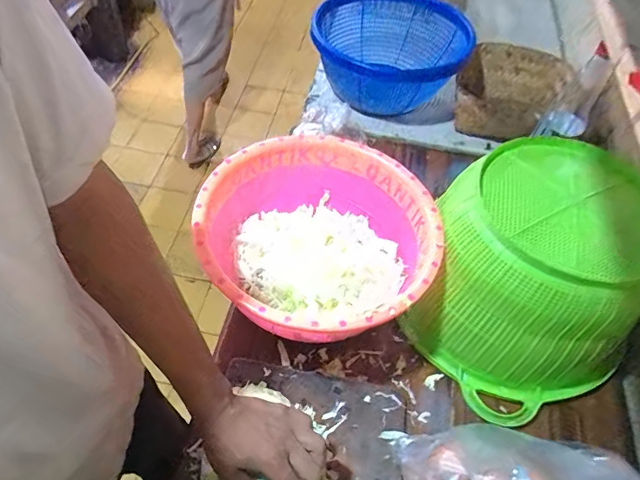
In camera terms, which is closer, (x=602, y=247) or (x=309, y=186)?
(x=602, y=247)

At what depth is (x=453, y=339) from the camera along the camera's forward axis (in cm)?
58.9

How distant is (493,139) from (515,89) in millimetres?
186

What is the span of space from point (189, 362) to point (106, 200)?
0.167 m

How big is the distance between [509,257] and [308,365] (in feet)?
0.961

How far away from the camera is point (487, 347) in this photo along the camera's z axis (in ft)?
1.863

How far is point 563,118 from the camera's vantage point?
0.787 meters

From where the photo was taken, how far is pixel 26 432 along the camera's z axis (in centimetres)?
29.2

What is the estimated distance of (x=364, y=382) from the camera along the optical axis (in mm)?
582

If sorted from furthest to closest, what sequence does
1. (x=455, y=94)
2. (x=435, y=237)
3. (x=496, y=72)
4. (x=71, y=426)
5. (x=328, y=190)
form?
(x=496, y=72), (x=455, y=94), (x=328, y=190), (x=435, y=237), (x=71, y=426)

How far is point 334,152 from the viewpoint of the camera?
670 millimetres

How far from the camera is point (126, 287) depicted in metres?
0.384

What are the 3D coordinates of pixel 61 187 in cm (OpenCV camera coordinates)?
(-19.2, -3.8, 31.0)

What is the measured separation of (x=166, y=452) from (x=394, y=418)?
53.9 centimetres

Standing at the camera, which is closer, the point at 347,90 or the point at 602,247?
the point at 602,247

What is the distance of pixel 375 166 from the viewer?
0.659 meters

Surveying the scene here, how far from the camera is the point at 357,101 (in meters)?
0.903

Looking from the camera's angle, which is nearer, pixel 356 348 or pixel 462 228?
pixel 462 228

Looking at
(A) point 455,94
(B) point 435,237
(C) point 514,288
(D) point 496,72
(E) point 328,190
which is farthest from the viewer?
(D) point 496,72

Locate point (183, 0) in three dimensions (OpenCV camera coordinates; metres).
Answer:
(-0.440, -0.749, 1.427)

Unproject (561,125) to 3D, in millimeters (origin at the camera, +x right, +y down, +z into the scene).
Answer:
(401, -185, 789)

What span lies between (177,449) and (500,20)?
1.385 metres

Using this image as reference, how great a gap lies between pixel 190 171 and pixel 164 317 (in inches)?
60.99
